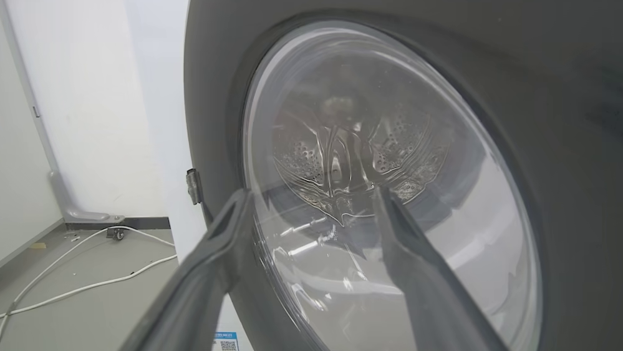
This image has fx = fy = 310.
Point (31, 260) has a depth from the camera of 1025 mm.
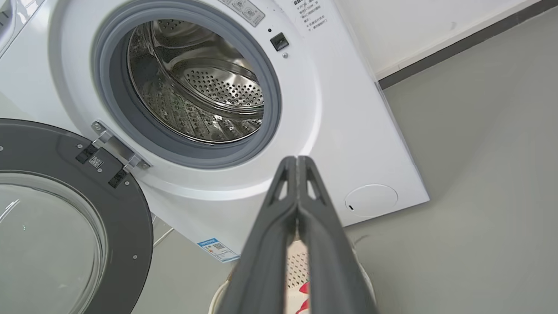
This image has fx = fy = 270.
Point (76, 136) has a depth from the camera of 536 mm.
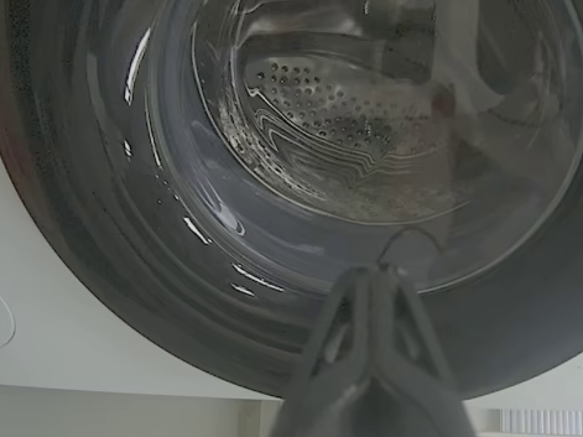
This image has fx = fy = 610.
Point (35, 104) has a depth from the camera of 443 mm.
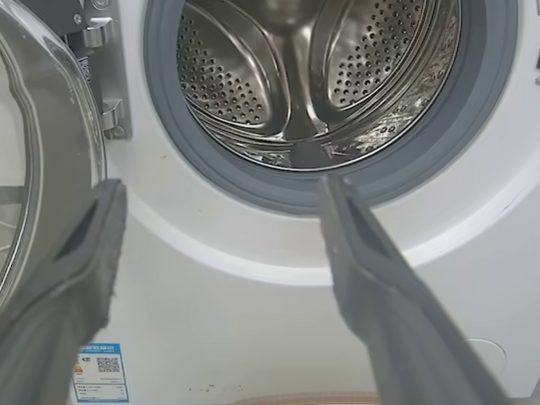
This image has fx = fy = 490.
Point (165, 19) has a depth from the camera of 425 mm.
